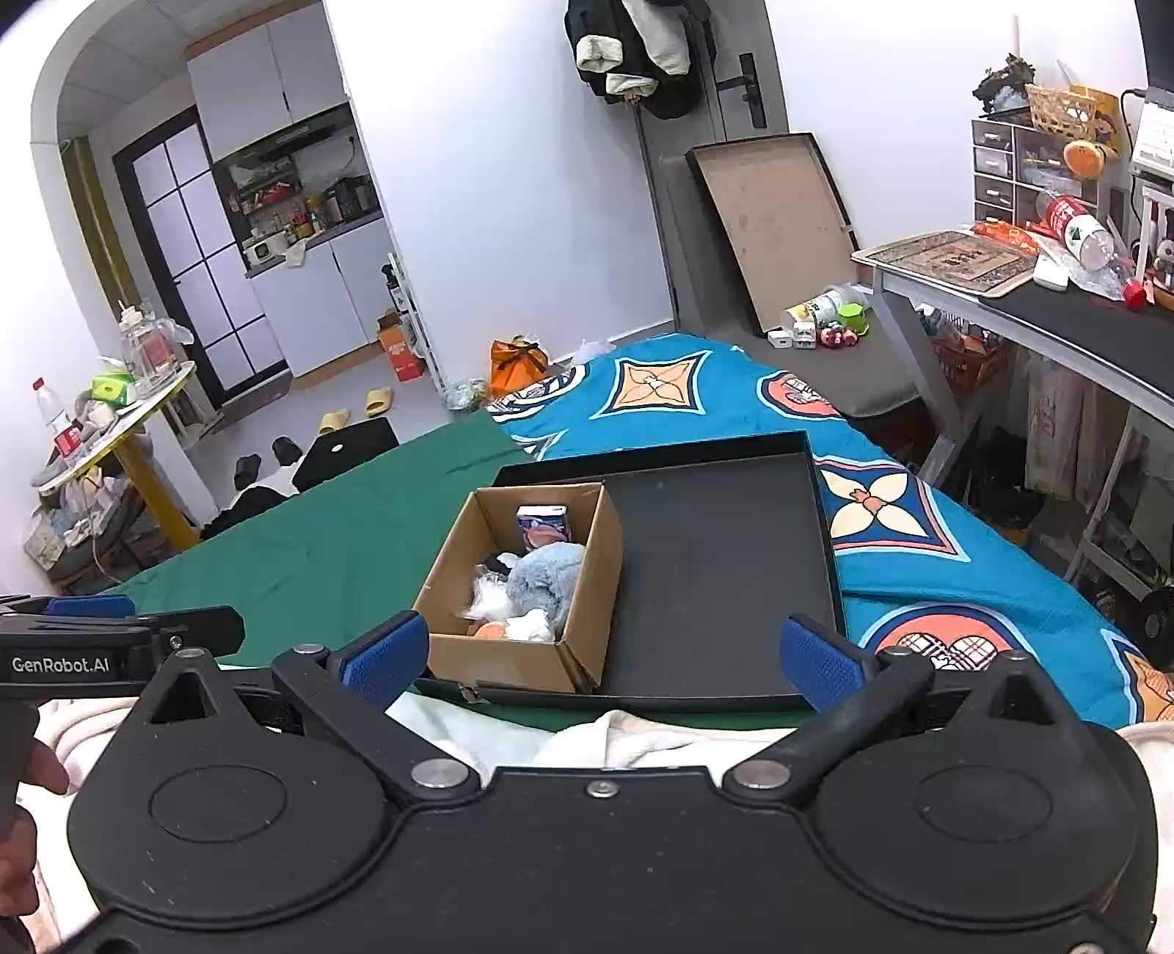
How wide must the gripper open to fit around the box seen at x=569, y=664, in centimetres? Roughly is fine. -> 18 centimetres
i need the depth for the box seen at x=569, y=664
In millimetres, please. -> 422 millimetres
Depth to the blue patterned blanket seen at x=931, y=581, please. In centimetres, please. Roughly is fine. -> 46 centimetres
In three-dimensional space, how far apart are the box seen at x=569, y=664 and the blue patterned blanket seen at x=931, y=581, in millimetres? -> 356 millimetres
